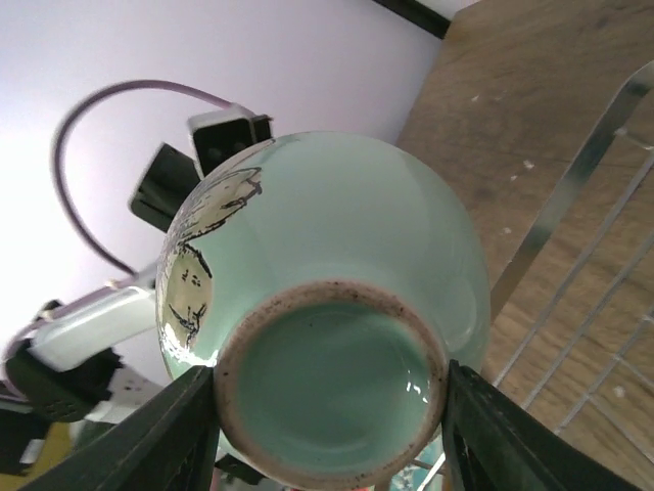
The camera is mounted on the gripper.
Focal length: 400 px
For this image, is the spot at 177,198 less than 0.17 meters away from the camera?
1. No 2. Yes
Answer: 1.
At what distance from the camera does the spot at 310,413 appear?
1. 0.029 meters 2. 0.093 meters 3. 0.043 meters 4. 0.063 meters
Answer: 2.
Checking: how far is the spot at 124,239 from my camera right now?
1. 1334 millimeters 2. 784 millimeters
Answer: 2.
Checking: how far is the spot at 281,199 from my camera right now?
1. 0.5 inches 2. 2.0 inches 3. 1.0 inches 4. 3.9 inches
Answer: 4.
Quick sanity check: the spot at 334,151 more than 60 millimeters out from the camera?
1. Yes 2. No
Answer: 1.
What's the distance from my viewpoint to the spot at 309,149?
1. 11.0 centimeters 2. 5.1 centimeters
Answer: 1.
